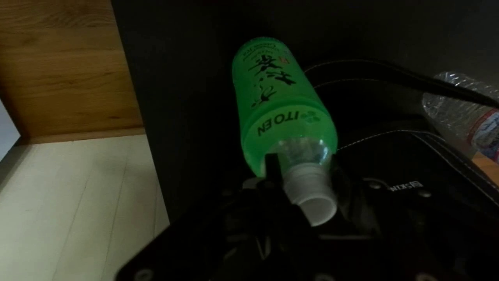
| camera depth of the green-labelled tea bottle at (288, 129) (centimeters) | 17.1 |
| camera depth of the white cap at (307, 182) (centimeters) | 14.8 |
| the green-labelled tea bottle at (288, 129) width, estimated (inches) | 2.4 |
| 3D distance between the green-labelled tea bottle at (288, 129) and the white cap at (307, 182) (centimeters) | 3.7 |
